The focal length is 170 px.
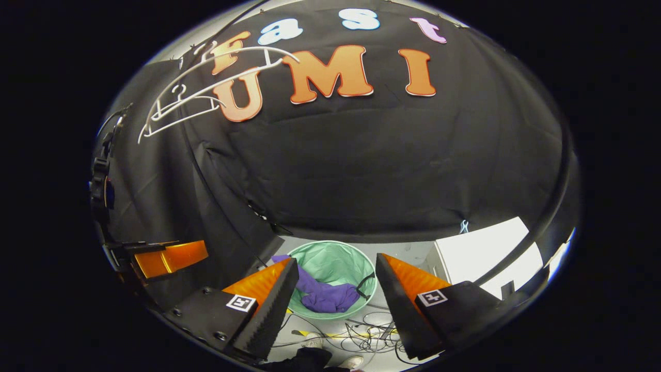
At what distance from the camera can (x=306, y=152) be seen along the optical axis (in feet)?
2.60

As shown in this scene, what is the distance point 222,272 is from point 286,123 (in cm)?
123.1

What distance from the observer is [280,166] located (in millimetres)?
862

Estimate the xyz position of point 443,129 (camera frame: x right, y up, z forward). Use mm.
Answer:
(544, 338, 629)

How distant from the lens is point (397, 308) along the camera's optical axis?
2.92 inches

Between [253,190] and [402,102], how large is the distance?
3.456 ft

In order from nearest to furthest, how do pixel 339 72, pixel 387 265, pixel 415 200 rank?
pixel 387 265 < pixel 339 72 < pixel 415 200

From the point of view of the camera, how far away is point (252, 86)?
552mm

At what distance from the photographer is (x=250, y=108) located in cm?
63.2

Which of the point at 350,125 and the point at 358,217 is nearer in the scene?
the point at 350,125

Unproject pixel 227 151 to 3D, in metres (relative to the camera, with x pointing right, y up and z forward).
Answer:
(-0.613, 0.259, 0.808)

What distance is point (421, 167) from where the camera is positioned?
0.78 meters

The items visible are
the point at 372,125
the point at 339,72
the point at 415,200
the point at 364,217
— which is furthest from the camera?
the point at 364,217

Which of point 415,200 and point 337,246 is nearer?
point 337,246

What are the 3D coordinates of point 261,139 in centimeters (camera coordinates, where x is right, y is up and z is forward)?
(-36.5, 29.6, 76.0)

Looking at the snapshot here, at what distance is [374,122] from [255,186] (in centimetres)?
83.6

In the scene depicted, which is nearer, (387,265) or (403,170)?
(387,265)

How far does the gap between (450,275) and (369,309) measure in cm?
54.7

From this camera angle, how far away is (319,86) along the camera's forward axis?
56.3 cm

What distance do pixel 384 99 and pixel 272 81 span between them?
0.50 m

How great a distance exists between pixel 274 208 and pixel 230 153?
534mm

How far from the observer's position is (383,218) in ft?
3.48

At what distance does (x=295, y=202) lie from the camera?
3.405ft
